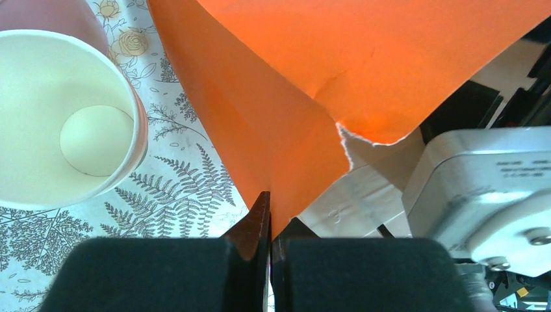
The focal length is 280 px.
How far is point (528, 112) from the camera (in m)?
0.122
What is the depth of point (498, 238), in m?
0.073
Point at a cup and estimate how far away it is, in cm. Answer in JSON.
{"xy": [73, 118], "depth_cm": 22.8}
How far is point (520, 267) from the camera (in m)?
0.086
